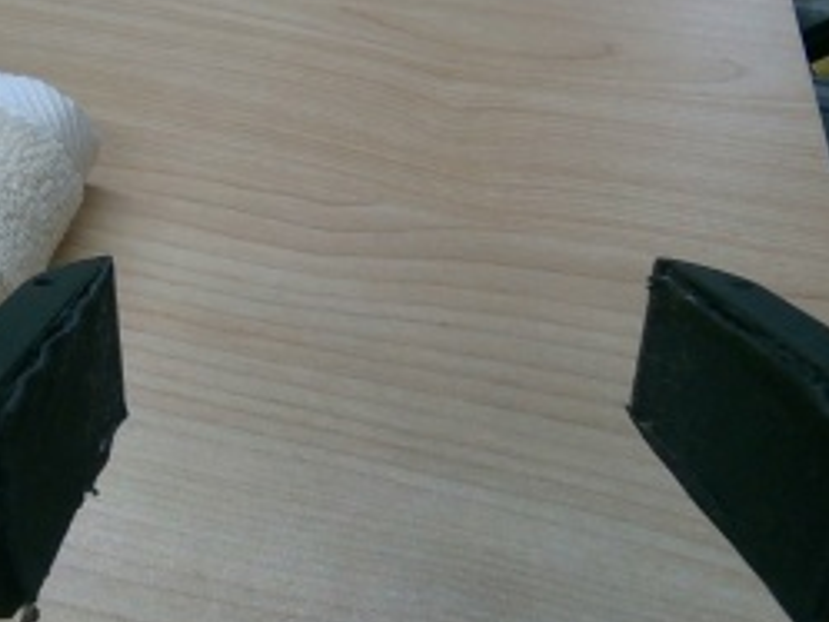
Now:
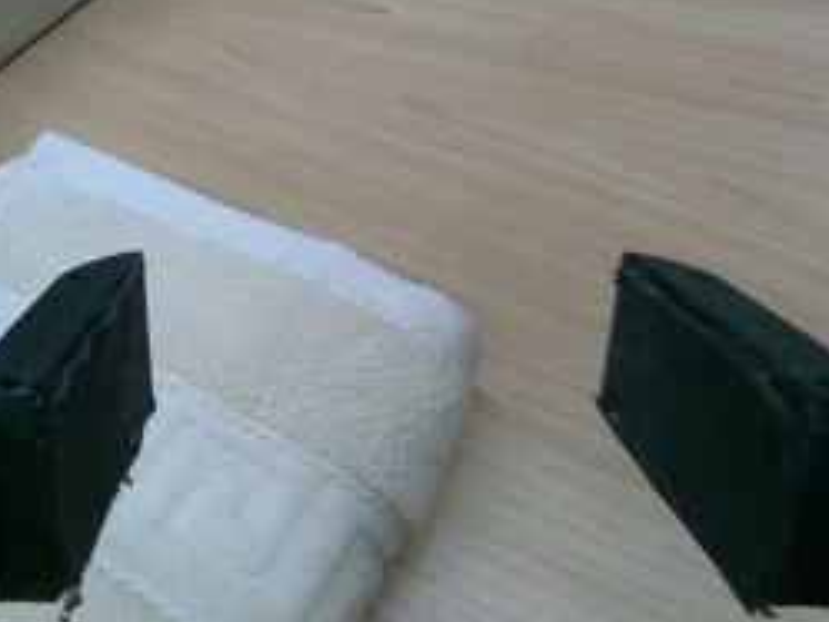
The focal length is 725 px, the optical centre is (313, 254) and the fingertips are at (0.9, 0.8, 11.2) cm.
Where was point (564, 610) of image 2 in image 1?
[179, 348]
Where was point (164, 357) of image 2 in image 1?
out of view
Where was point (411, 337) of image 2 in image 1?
out of view
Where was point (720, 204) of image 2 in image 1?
[345, 25]
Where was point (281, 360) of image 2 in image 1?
out of view
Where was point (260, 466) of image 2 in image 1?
out of view
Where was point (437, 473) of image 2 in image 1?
[34, 234]
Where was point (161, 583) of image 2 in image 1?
out of view
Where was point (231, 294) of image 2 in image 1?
out of view
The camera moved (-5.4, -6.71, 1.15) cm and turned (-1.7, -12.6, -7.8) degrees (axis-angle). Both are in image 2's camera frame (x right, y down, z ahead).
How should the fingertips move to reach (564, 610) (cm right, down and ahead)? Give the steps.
Match in image 1: (179, 348)
Lens distortion: small
With the camera's turn undone = (179, 348) rotated by (1.7, 12.6, 7.8) degrees = (330, 317)
Shift in y = 317 - 610 = -293 px
Pixels from centre = 317 - 254 = 63 px
Depth = (focal length · move down - pixels from centre · move ahead) / shift = (725 · (-6.71) - 63 · 1.15) / (-293) = (-4864.75 - 72.45) / (-293) = -4937.2 / (-293) = 16.9 cm
Right of the camera = (x - centre x) · depth / focal length = (564 - 313) · 16.9 / 725 = 5.9 cm
Down from the camera = (y - centre y) · depth / focal length = (610 - 254) · 16.9 / 725 = 8.3 cm
Offset = (right, down, depth) - fingertips = (5.9, 8.3, 16.9) - (0.9, 0.8, 11.2) = (5.0, 7.5, 5.7) cm
Between the fingers? no
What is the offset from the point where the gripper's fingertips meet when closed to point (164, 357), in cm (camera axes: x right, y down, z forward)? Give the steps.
Match in image 1: out of view, so can't triangulate
Depth by eye ≈ 17.8 cm
Right of the camera = (x - centre x) · depth / focal length = (164 - 313) · 17.8 / 725 = -3.7 cm
Down from the camera = (y - centre y) · depth / focal length = (357 - 254) · 17.8 / 725 = 2.5 cm
Offset = (right, down, depth) - fingertips = (-3.7, 2.5, 17.8) - (0.9, 0.8, 11.2) = (-4.6, 1.7, 6.6) cm
Between the fingers? no
